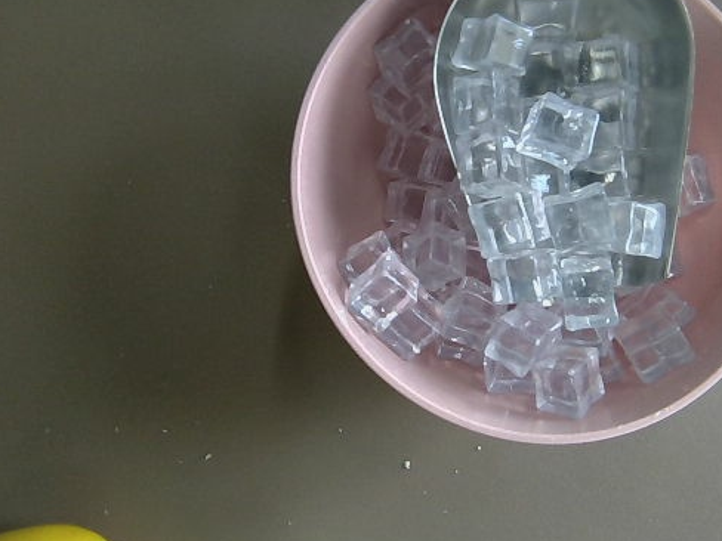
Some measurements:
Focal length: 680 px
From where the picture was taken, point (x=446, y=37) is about 0.267 m away.
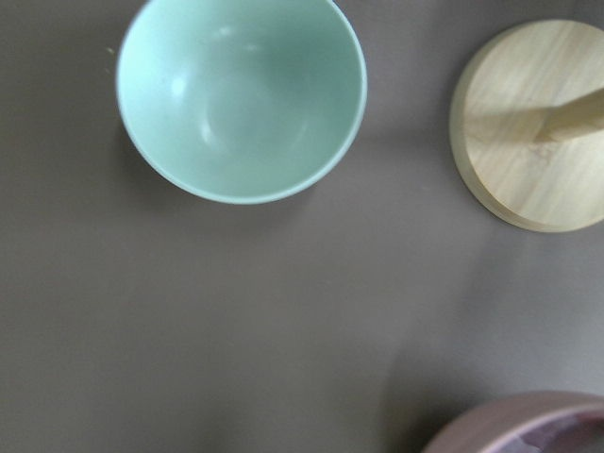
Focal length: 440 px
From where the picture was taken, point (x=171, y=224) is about 0.291 m away.
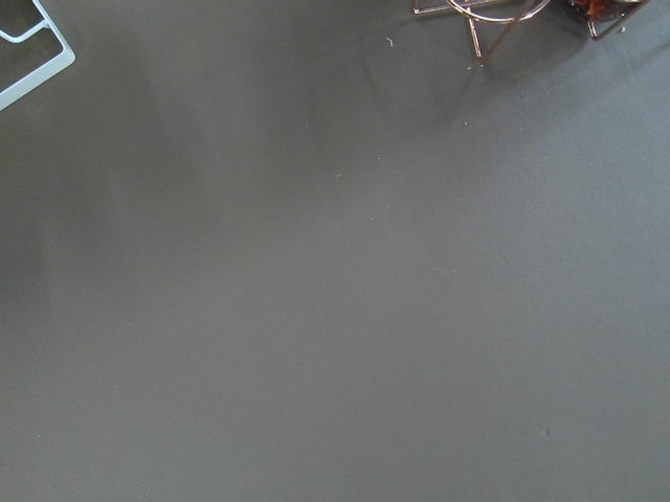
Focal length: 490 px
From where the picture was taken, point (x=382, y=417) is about 0.341 m away.
